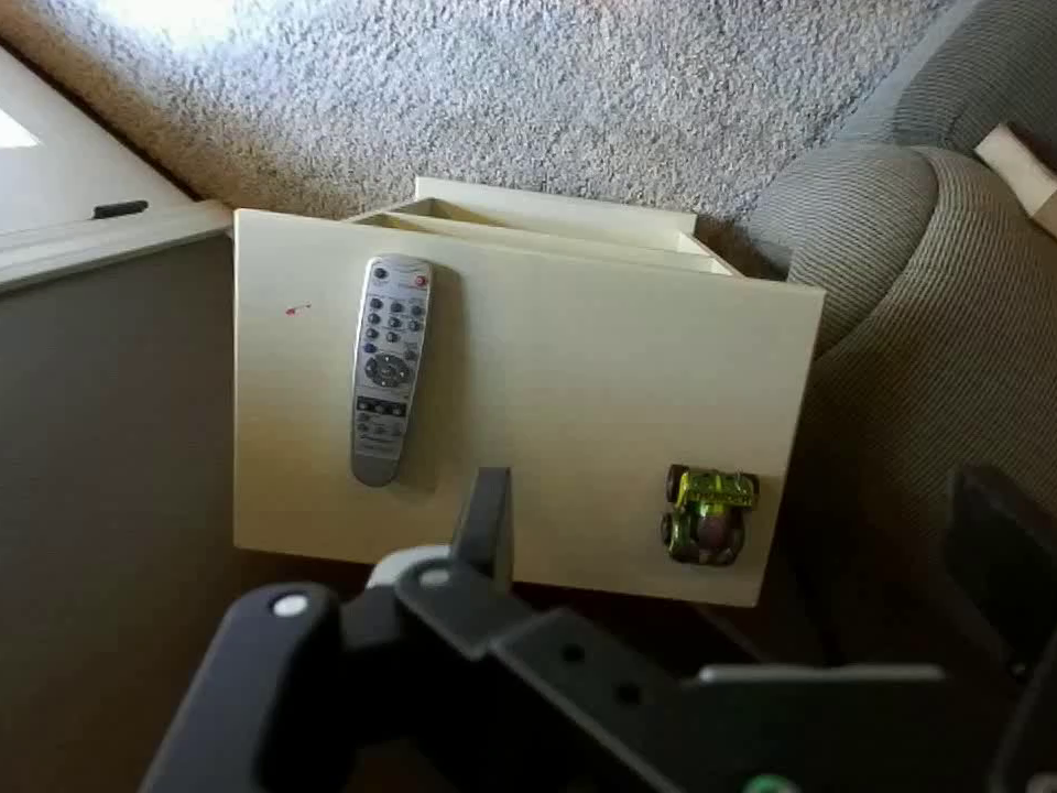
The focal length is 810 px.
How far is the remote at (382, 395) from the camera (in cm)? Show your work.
Physical span ≈ 16.7 cm
Opposite edges: (370, 484), (402, 255)
Span in the image = √((402 - 370)² + (484 - 255)²) = 231 px
Distance from the camera = focal length · physical span / span in the image = 810 · 16.7 / 231 = 58.6 cm
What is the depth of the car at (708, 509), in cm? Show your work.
Physical span ≈ 7.3 cm
Opposite edges: (702, 564), (714, 470)
Span in the image = √((714 - 702)² + (564 - 470)²) = 95 px
Distance from the camera = focal length · physical span / span in the image = 810 · 7.3 / 95 = 62.2 cm
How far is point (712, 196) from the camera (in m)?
1.276
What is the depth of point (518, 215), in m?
1.281
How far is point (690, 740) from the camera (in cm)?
7.5
